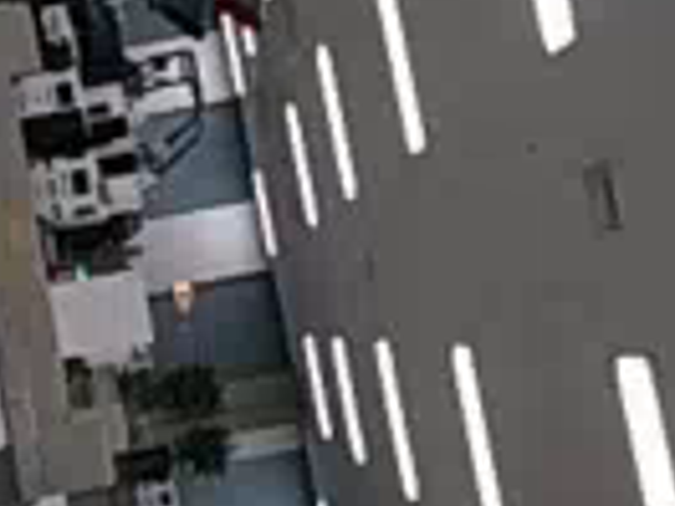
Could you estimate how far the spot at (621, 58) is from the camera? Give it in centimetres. Somewhere near 398.1 centimetres.
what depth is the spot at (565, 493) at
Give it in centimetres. The spot at (565, 493) sits about 544.3 centimetres away.
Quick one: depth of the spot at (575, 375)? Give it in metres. Roughly 5.002 metres.
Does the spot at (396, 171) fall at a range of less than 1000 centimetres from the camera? yes
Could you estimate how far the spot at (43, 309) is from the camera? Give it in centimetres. Its depth is about 755.1 centimetres.
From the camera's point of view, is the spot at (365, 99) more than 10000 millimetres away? no
